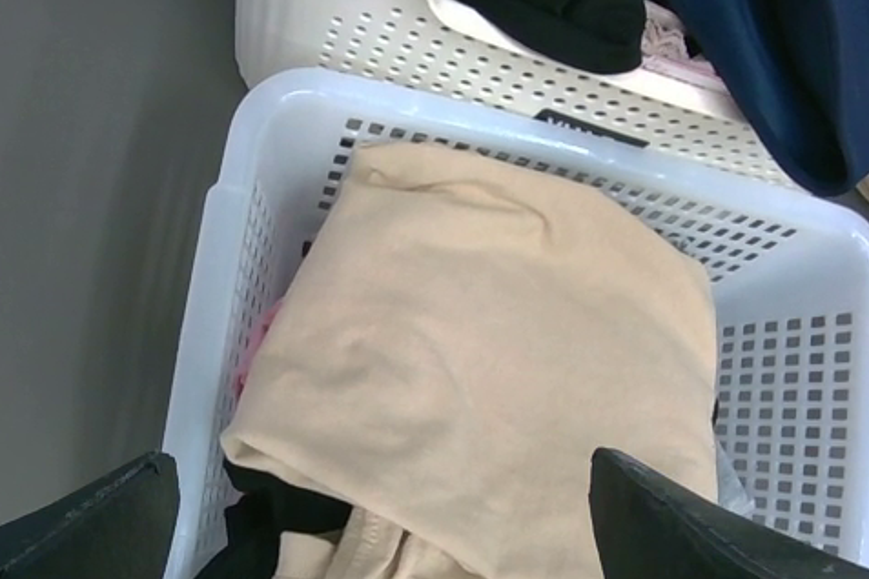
Prompt: If something struck the white basket located at (x=857, y=414) on its right as seen in the photo, would the white basket located at (x=857, y=414) move toward the edge or the middle of the frame?
Response: the middle

Prompt: For a grab at the centre of this view, which way should the robot correct to get the white basket located at (x=857, y=414), left or right?
Response: right

